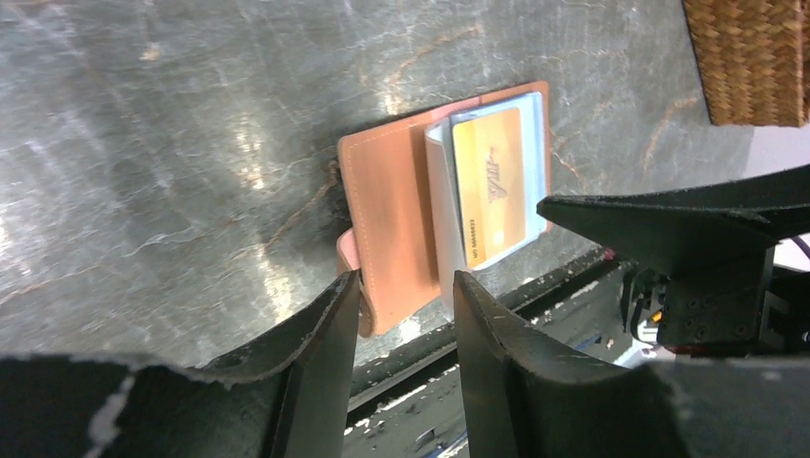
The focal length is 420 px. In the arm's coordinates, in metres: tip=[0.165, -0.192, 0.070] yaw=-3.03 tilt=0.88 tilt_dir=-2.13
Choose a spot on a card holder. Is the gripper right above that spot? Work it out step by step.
Card holder: pixel (380, 153)
Where the gripper would land: (339, 251)
Offset right in the picture: about 0.023 m
Offset up in the picture: about 0.043 m
Picture right, in the arm's axes = (cos(yaw), sin(yaw)) = (cos(-3.03), sin(-3.03)) = (-0.994, -0.111)
Picture up, in the arm's axes = (-sin(yaw), cos(yaw)) = (0.111, -0.994)
Move = offset right * picture right + offset up * picture up = 0.023 * (-0.994, -0.111) + 0.043 * (0.111, -0.994) = (-0.018, -0.045) m
Target = tip + move = (0.165, -0.192) + (-0.018, -0.045) = (0.147, -0.237) m
Distance to move = sqrt((-0.018)^2 + (-0.045)^2) = 0.048 m
Lined up (within 0.02 m)? 0.048 >= 0.02, so no
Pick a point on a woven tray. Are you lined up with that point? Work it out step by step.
Woven tray: pixel (749, 33)
Where the gripper would land: (339, 251)
Offset right in the picture: about 0.380 m
Offset up in the picture: about 0.138 m
Picture right, in the arm's axes = (cos(yaw), sin(yaw)) = (cos(-3.03), sin(-3.03)) = (-0.994, -0.111)
Picture up, in the arm's axes = (-sin(yaw), cos(yaw)) = (0.111, -0.994)
Move = offset right * picture right + offset up * picture up = 0.380 * (-0.994, -0.111) + 0.138 * (0.111, -0.994) = (-0.362, -0.179) m
Target = tip + move = (0.165, -0.192) + (-0.362, -0.179) = (-0.197, -0.371) m
Distance to move = sqrt((-0.362)^2 + (-0.179)^2) = 0.404 m
Lined up (within 0.02 m)? 0.404 >= 0.02, so no
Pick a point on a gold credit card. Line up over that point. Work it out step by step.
Gold credit card: pixel (487, 140)
Where the gripper would land: (339, 251)
Offset right in the picture: about 0.093 m
Offset up in the picture: about 0.048 m
Picture right, in the arm's axes = (cos(yaw), sin(yaw)) = (cos(-3.03), sin(-3.03)) = (-0.994, -0.111)
Picture up, in the arm's axes = (-sin(yaw), cos(yaw)) = (0.111, -0.994)
Move = offset right * picture right + offset up * picture up = 0.093 * (-0.994, -0.111) + 0.048 * (0.111, -0.994) = (-0.087, -0.058) m
Target = tip + move = (0.165, -0.192) + (-0.087, -0.058) = (0.078, -0.250) m
Distance to move = sqrt((-0.087)^2 + (-0.058)^2) = 0.105 m
Already lined up (within 0.02 m)? 0.105 >= 0.02, so no
